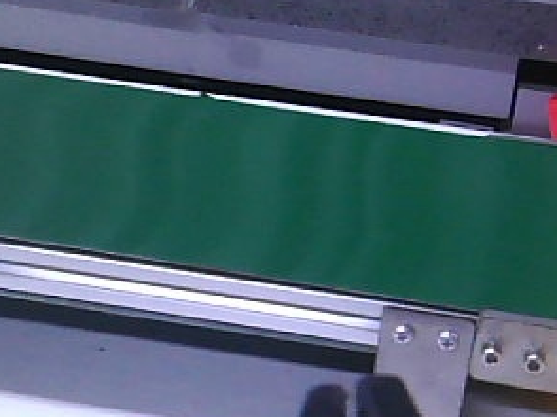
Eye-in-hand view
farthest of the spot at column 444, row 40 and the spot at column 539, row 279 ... the spot at column 444, row 40
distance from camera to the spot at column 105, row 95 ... 46.4 centimetres
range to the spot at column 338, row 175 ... 40.6 centimetres
